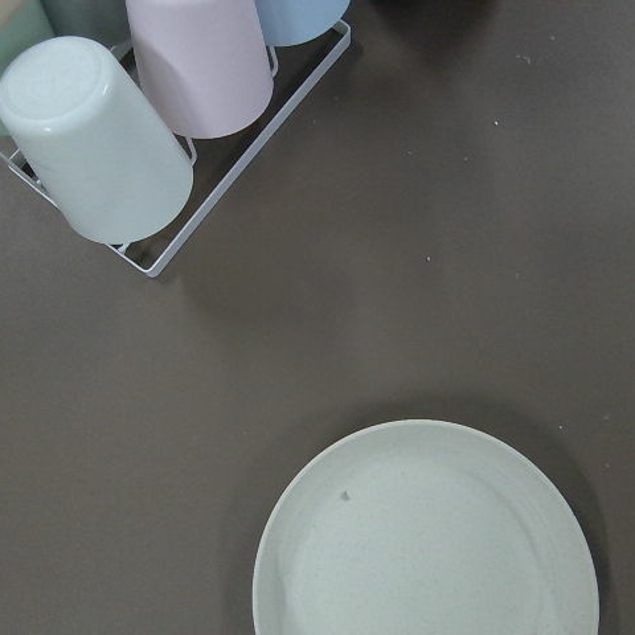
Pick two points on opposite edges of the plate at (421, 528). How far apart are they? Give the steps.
Actual size ~ 18.6 cm
Opposite edges: (266, 527), (578, 527)
Apparent size = 578 - 266 = 312 px
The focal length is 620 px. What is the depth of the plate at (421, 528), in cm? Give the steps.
Distance = focal length * actual size / apparent size = 620 * 18.6 / 312 = 37.0 cm
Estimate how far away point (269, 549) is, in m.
0.37
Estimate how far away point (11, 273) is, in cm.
42.7
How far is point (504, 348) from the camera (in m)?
0.41
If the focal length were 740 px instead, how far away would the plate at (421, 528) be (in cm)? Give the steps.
Distance = focal length * actual size / apparent size = 740 * 18.6 / 312 = 44.1 cm
